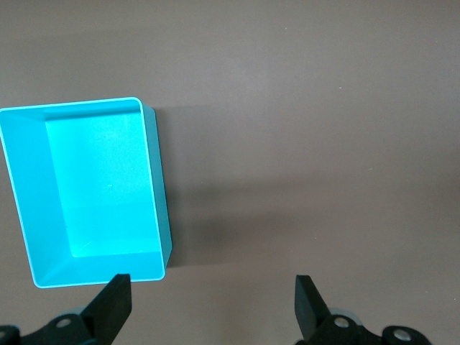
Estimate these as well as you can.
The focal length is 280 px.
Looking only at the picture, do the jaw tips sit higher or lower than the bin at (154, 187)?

lower

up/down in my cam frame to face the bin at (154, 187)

up

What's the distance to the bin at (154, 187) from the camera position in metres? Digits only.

0.482

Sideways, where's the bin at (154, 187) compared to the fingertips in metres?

0.124 to the left

